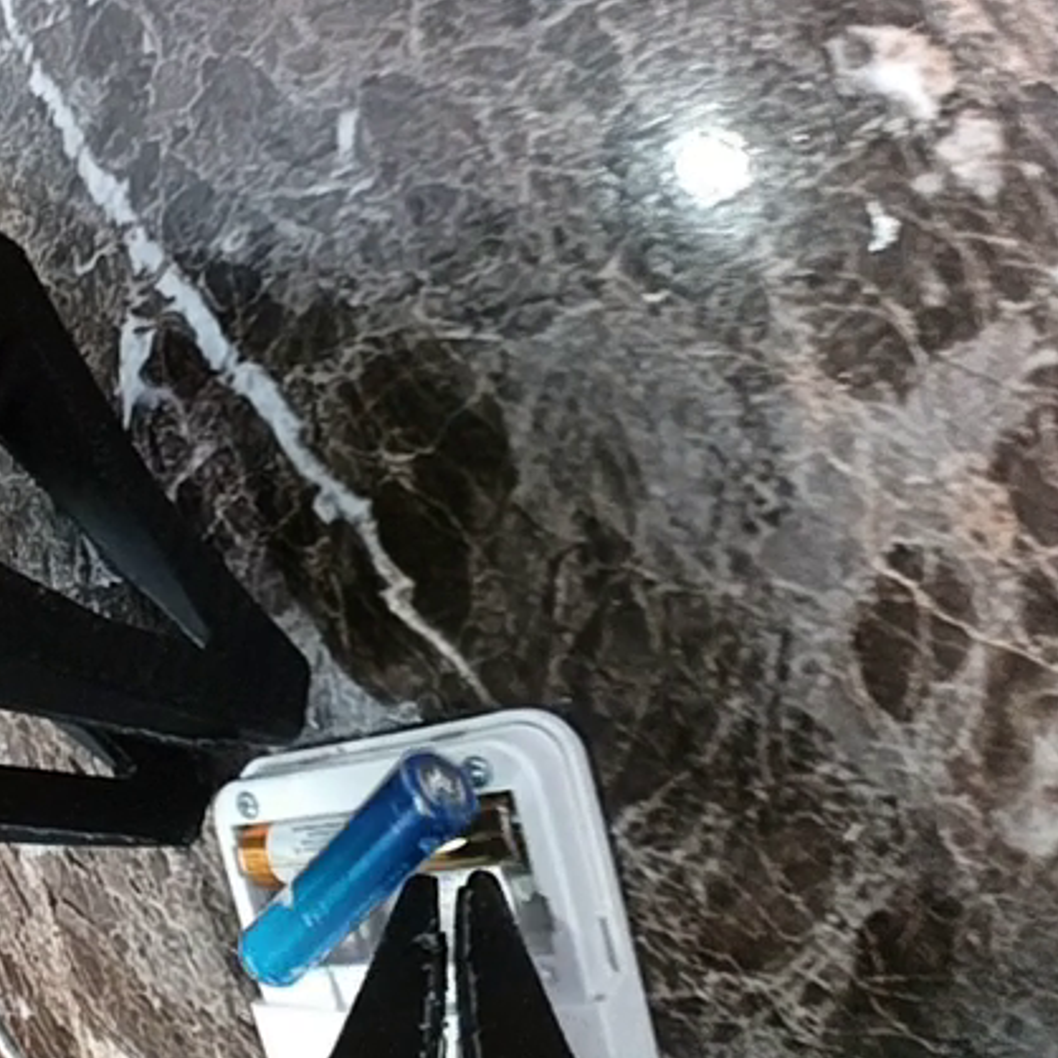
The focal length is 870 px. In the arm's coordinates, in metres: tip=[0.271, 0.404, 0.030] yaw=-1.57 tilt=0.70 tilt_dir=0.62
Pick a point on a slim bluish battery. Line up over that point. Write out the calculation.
Slim bluish battery: at (423, 806)
Spot straight below the gripper: (506, 864)
Error right in the image: about -0.002 m
Error up in the image: about 0.014 m
Image right, in the arm's axes = (cos(yaw), sin(yaw)) = (cos(-1.57), sin(-1.57)) = (0.001, -1.000)
Image up, in the arm's axes = (-sin(yaw), cos(yaw)) = (1.000, 0.001)
Move = error right * image right + error up * image up = -0.002 * (0.001, -1.000) + 0.014 * (1.000, 0.001) = (0.014, 0.002) m
Target = tip + move = (0.271, 0.404) + (0.014, 0.002) = (0.285, 0.406) m
Length of the move = sqrt(0.014^2 + 0.002^2) = 0.014 m
Lined up before the move (within 0.02 m)? 0.014 < 0.02, so yes
